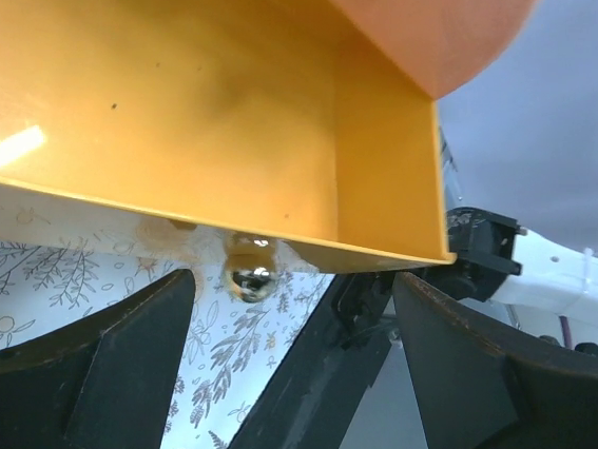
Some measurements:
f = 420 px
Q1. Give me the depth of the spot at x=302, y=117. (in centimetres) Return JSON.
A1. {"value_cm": 26.0}

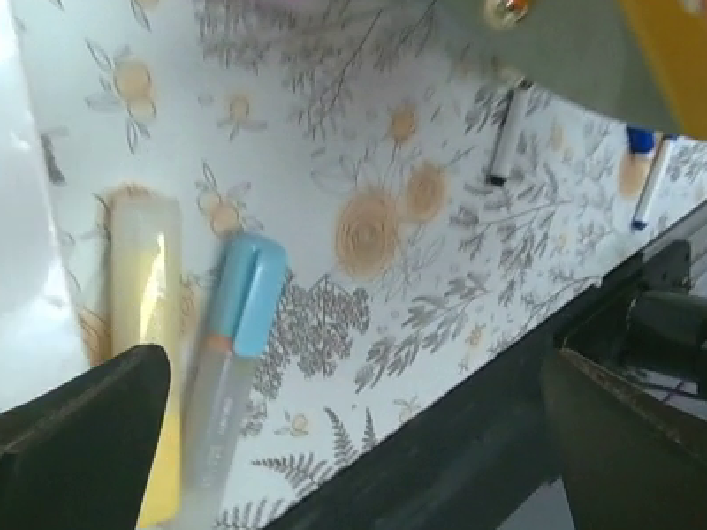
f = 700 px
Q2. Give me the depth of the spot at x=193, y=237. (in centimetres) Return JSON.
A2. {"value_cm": 25.8}

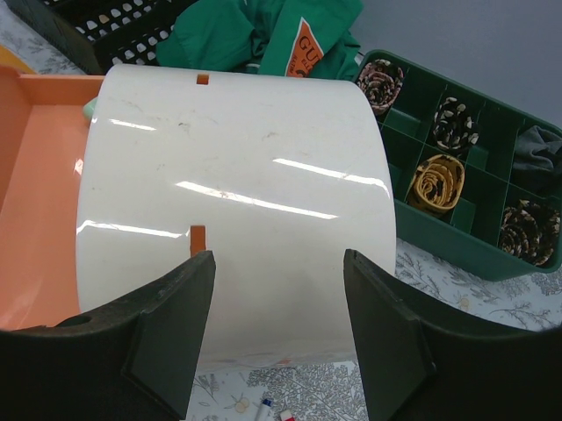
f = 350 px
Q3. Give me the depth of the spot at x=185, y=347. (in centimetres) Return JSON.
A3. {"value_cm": 10.6}

